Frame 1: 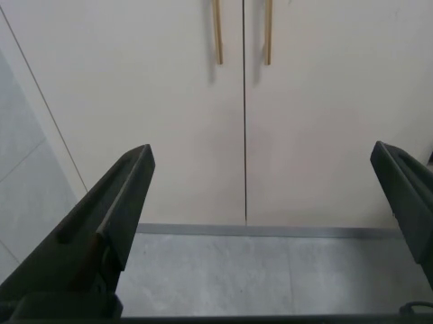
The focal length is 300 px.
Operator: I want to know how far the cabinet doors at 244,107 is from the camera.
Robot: approximately 53.7 cm
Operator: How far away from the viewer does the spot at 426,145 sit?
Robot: approximately 54.0 cm
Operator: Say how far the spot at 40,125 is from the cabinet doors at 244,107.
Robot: approximately 39.7 cm
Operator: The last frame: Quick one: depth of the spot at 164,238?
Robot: approximately 88.1 cm
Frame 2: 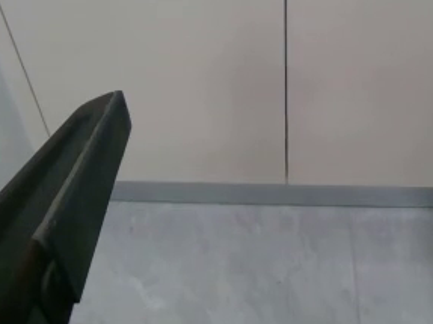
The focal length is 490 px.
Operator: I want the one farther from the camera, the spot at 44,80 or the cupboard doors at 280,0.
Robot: the spot at 44,80
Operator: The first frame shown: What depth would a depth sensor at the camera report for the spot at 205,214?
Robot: approximately 73.2 cm
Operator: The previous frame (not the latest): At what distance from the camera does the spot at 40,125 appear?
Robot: approximately 60.7 cm
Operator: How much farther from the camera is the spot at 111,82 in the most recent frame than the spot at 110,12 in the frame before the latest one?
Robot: 26.3 cm
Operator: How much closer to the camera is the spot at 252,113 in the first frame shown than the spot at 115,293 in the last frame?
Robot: 31.8 cm
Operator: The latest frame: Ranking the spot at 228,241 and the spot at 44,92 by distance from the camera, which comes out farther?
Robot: the spot at 228,241
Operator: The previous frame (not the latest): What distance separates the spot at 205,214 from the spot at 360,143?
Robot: approximately 39.0 cm
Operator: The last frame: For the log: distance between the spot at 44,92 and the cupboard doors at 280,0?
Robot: approximately 37.1 cm
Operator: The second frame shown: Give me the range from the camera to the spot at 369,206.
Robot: approximately 90.9 cm
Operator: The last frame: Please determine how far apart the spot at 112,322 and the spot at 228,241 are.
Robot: approximately 22.7 cm
